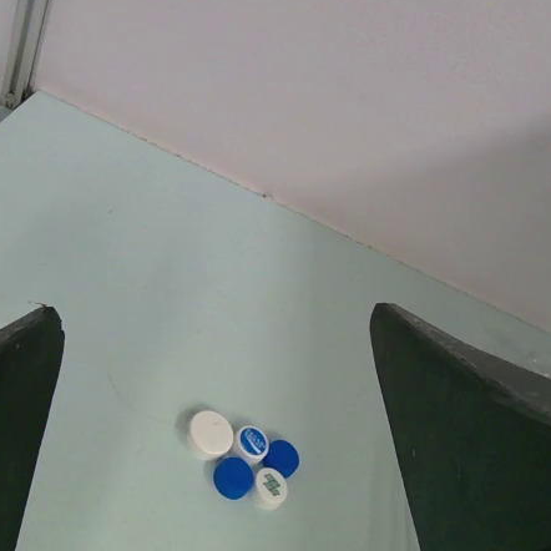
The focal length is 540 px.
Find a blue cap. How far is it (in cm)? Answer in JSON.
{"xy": [233, 473], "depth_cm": 42.2}
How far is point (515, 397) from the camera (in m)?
0.083
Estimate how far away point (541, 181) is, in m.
0.712
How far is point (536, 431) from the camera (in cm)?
7.0
